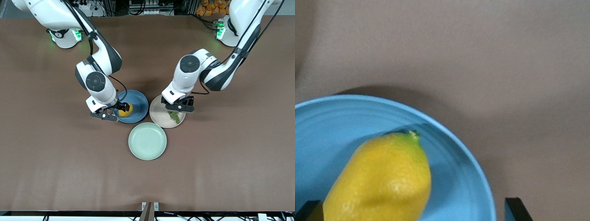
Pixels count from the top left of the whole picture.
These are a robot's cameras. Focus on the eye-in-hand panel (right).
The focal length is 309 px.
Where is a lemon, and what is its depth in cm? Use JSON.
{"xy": [379, 197], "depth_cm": 17.7}
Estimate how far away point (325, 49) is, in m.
0.215
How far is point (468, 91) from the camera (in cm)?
22.1
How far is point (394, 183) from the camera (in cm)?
18.1
